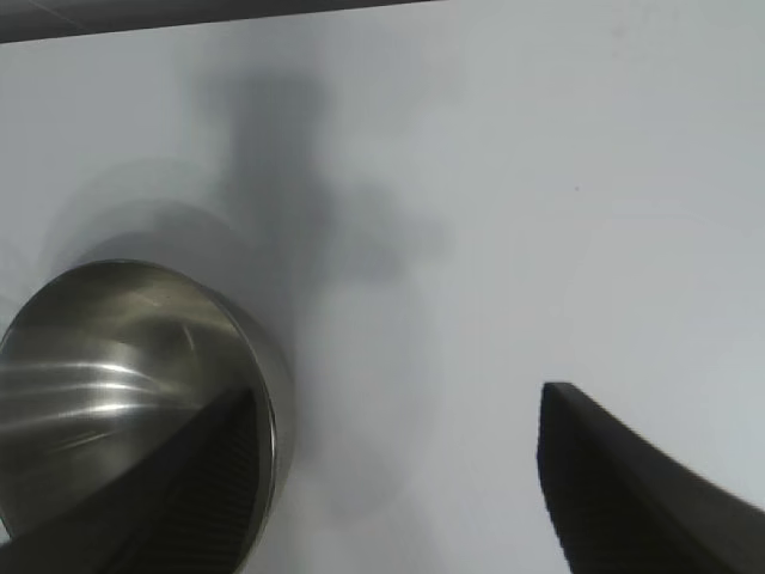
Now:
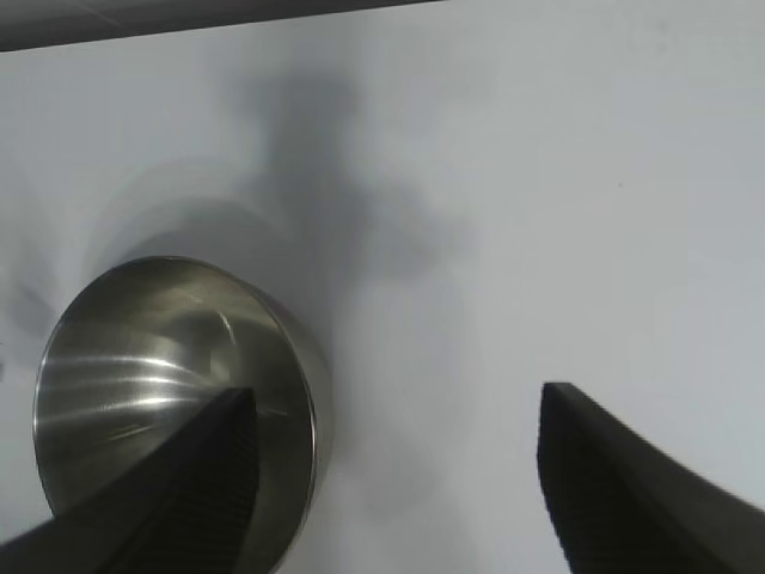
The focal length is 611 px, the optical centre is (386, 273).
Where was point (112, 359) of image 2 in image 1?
[66, 365]
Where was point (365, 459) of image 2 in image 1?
[327, 463]
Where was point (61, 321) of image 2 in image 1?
[11, 326]
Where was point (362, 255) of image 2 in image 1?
[325, 258]
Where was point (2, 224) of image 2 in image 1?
out of view
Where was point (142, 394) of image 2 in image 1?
[99, 400]
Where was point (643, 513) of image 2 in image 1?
on the gripper
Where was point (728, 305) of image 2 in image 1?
[679, 307]
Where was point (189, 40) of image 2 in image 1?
[148, 39]
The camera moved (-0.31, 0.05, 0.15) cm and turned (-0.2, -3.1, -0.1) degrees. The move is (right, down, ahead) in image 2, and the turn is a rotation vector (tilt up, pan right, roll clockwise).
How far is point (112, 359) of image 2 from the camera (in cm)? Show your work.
Same point in image 1: (66, 365)
Lens distortion: small
Corrected for the turn = (66, 365) rotated by (0.2, 3.1, 0.1) degrees = (107, 360)
Shift in x = 107 - 112 = -5 px, too small to triangulate
Depth ≈ 44.0 cm
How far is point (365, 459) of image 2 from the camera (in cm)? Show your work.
Same point in image 1: (327, 463)
Lens distortion: small
Corrected for the turn = (327, 463) rotated by (0.2, 3.1, 0.1) degrees = (360, 460)
Shift in x = 360 - 365 = -5 px, too small to triangulate
Depth ≈ 42.9 cm
